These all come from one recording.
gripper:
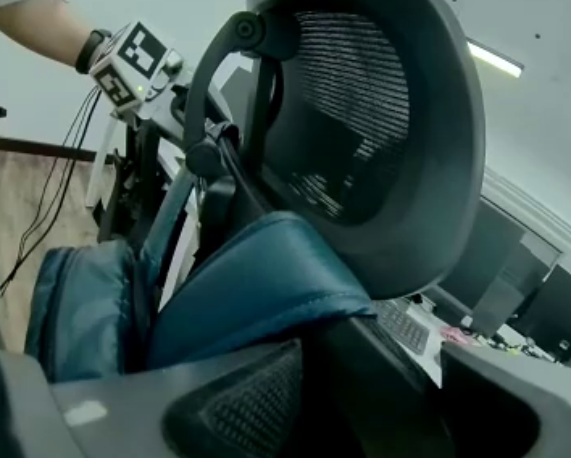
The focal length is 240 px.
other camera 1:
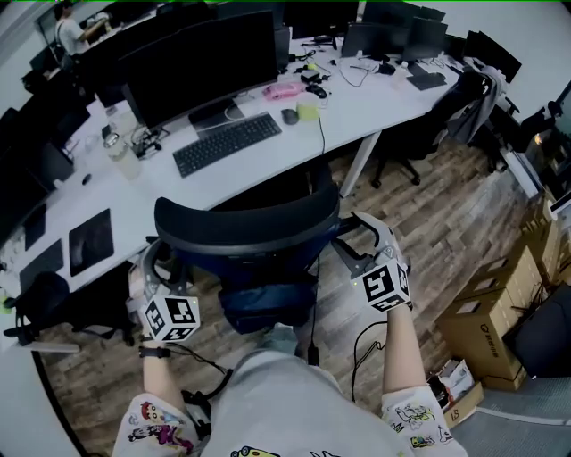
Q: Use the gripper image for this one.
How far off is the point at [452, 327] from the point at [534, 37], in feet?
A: Approximately 9.7 feet.
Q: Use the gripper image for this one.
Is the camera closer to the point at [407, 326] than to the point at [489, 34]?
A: Yes
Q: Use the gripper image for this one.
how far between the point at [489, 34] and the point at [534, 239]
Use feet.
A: I'd say 8.8 feet.
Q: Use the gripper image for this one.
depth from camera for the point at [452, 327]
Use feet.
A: 2.2 feet or so.
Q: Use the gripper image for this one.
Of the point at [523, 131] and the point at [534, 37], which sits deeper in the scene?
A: The point at [523, 131] is deeper.
